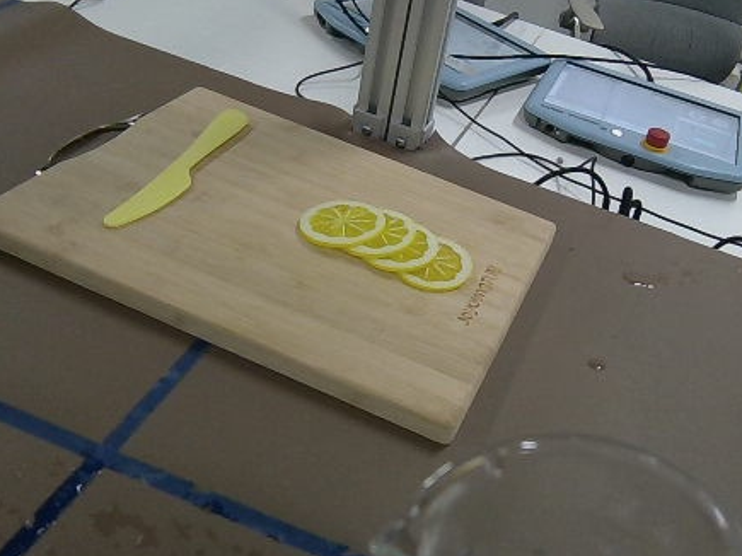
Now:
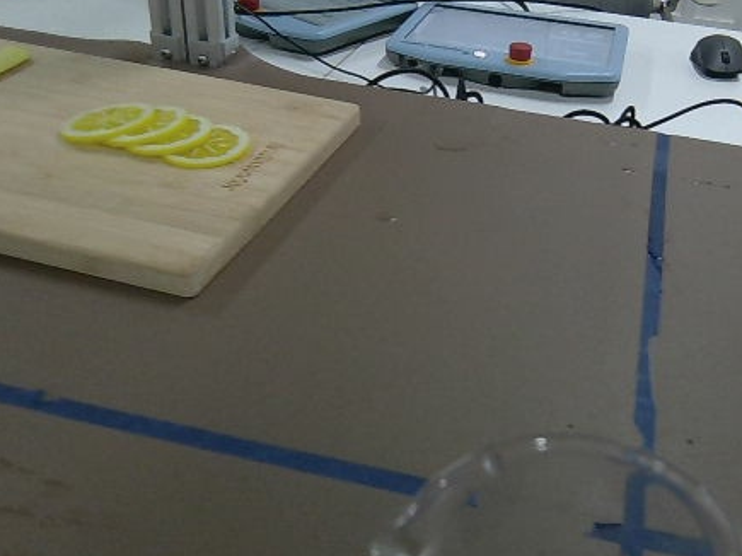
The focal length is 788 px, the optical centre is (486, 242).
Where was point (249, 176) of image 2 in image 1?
[478, 307]
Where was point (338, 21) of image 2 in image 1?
[479, 70]
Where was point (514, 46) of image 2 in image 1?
[652, 132]
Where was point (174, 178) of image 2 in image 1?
[413, 301]
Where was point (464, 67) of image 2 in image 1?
[601, 144]
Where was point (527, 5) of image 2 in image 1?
[650, 72]
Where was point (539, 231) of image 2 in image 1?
[735, 400]
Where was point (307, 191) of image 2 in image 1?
[521, 322]
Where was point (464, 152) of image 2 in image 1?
[652, 289]
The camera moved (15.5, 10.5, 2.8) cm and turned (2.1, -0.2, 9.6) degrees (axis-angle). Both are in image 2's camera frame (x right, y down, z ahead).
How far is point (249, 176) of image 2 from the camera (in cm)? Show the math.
In image 1: (478, 307)
Lens distortion: small
Corrected for the turn = (478, 307) rotated by (-2.1, 0.2, -9.6) degrees = (494, 336)
Disparity in x = 494 - 249 = 245 px
Pixels from centre = 494 - 486 = 8 px
Depth = (focal length · move right - pixels from centre · move ahead) / disparity = (788 · 15.5 - 8 · 2.8) / 245 = (12214 - 22.4) / 245 = 12191.6 / 245 = 49.8 cm
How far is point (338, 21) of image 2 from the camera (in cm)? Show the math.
In image 1: (479, 70)
Lens distortion: small
Corrected for the turn = (479, 70) rotated by (-2.1, 0.2, -9.6) degrees = (456, 103)
Disparity in x = 456 - 338 = 118 px
Pixels from centre = 456 - 486 = -30 px
Depth = (focal length · move right - pixels from centre · move ahead) / disparity = (788 · 15.5 - (-30) · 2.8) / 118 = (12214 - (-84)) / 118 = 12298 / 118 = 104.2 cm
